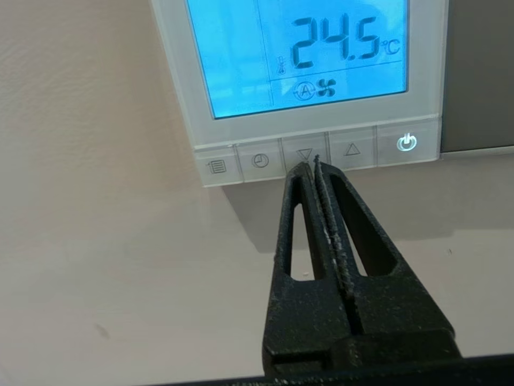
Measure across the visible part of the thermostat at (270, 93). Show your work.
Actual size: about 8.4 cm
Edge pixels: (176, 93), (442, 93)
Size in pixels = 442 - 176 = 266 px
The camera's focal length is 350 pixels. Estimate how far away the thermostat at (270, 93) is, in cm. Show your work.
Depth = focal length * actual size / size in pixels = 350 * 8.4 / 266 = 11.1 cm
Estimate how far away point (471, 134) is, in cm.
11.3
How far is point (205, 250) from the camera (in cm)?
16.1
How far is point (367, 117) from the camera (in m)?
0.111
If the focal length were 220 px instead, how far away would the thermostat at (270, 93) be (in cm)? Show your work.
Depth = focal length * actual size / size in pixels = 220 * 8.4 / 266 = 6.9 cm
